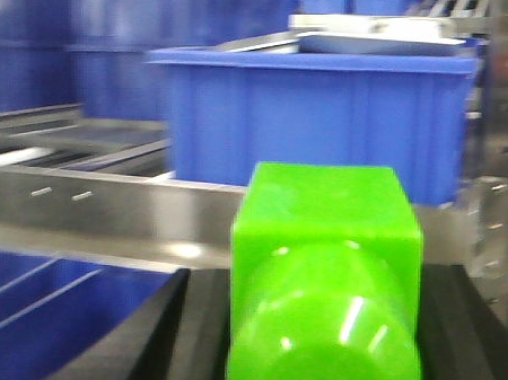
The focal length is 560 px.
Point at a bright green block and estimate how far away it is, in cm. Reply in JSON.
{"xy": [324, 367], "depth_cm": 8.5}
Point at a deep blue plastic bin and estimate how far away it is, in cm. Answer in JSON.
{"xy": [35, 310], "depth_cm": 108.2}
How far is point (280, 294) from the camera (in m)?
0.088
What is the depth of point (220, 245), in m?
0.656
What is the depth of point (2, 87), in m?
1.115
